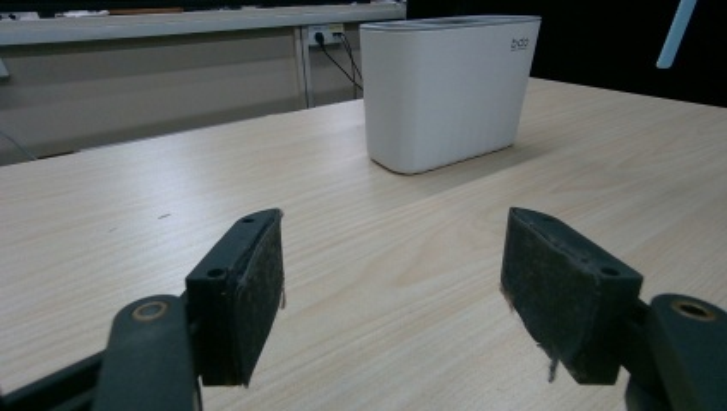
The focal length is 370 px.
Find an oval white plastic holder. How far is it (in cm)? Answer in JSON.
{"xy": [444, 64], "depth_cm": 26.8}
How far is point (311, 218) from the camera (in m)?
0.254
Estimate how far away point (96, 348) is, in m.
0.161
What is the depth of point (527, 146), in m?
0.360
